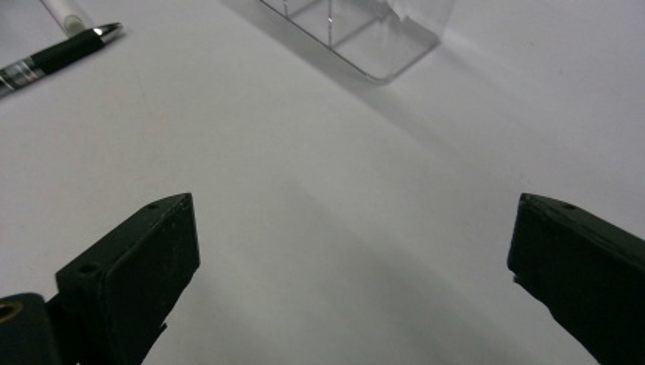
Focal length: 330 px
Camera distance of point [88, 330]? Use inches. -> Around 2.3 inches
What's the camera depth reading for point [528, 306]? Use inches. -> Around 5.3 inches
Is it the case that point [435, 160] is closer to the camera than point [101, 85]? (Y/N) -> Y
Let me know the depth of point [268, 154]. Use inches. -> Around 6.7 inches
